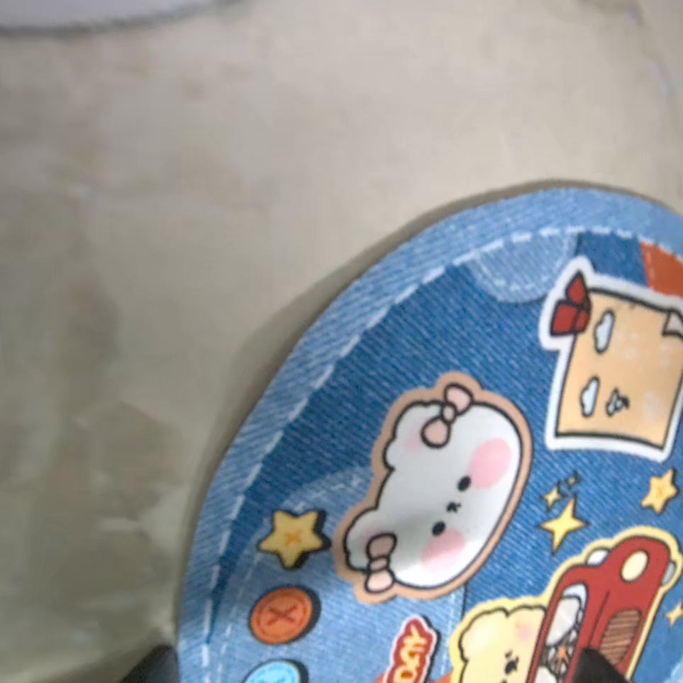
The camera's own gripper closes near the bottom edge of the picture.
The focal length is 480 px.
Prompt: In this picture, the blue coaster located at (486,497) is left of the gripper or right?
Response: right

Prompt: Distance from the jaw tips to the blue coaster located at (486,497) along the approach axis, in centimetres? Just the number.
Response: 2.5

